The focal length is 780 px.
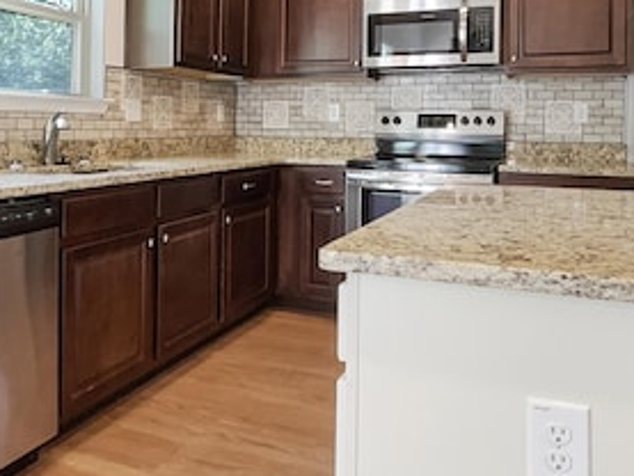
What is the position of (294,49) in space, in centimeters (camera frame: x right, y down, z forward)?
(-15, -116, 496)

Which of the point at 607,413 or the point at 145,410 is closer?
the point at 607,413

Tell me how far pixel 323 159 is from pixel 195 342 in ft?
5.70

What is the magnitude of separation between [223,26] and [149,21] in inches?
23.3

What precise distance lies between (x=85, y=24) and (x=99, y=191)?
1453 mm

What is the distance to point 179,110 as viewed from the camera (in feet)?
15.4

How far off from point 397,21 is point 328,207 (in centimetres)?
112

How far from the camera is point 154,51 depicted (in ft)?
13.4

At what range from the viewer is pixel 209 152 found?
505 centimetres

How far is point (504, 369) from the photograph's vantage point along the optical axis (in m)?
1.03

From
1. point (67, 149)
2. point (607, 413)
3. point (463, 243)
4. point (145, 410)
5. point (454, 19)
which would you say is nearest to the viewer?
point (607, 413)

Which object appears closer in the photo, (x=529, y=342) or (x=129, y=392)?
(x=529, y=342)

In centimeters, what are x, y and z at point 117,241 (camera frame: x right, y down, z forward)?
(-77, 2, 296)

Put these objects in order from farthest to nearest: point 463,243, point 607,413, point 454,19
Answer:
point 454,19
point 463,243
point 607,413

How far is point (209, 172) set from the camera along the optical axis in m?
3.75

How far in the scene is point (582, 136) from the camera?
4.57 meters

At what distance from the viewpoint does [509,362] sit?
1027mm

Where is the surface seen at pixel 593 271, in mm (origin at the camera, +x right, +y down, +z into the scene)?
(334, 43, 957)

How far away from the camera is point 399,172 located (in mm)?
4320

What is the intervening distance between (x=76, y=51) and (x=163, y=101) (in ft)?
2.38

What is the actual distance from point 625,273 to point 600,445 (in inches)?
8.7

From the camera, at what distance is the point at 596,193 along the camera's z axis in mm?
2062

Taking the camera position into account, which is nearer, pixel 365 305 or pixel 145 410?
pixel 365 305
